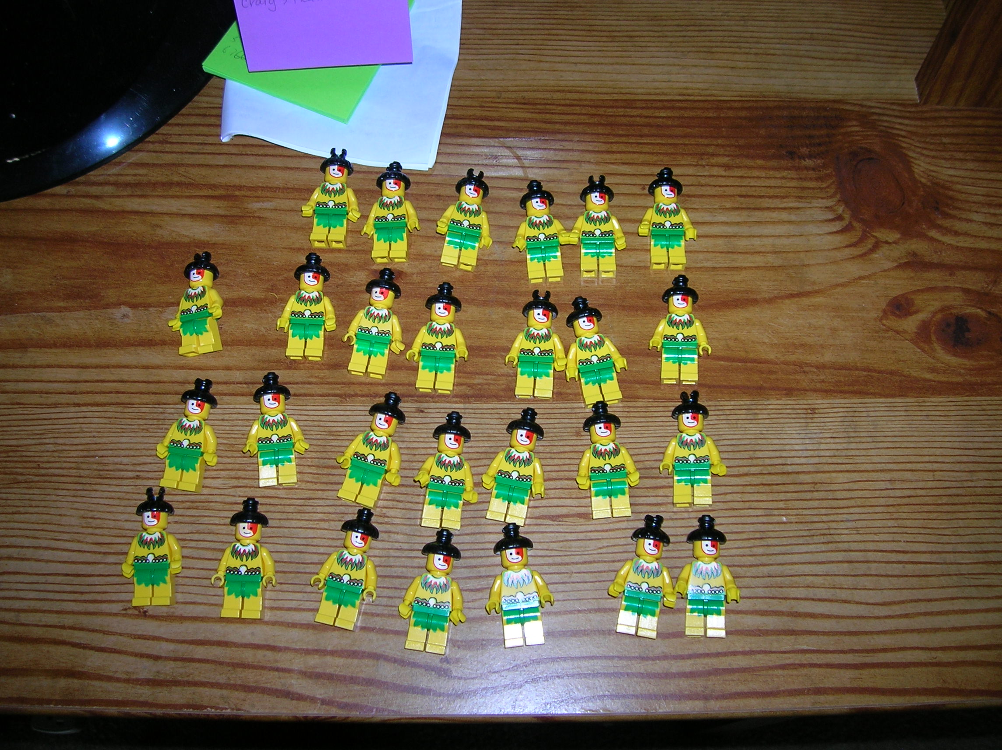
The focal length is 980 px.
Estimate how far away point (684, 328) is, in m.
0.415
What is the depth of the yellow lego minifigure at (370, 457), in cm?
40.6
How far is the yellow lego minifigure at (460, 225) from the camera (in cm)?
44.6
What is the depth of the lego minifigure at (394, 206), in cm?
44.0
